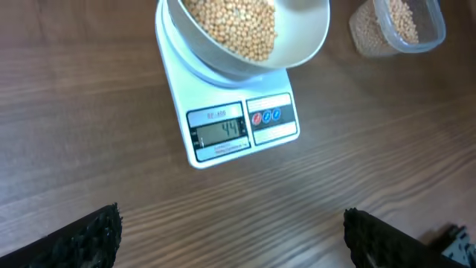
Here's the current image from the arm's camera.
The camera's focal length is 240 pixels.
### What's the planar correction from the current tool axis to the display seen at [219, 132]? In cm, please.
2.1 to the left, 4.4 down

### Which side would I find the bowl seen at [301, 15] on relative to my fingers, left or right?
right

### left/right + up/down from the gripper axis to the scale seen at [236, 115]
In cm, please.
0.2 to the left, 3.0 down

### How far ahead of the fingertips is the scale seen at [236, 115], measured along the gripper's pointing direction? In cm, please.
18.6

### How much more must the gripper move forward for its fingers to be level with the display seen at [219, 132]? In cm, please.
17.0

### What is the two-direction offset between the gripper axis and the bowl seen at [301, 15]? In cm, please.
7.1 to the right, 7.4 up

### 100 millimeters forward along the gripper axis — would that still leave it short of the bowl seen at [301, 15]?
Yes

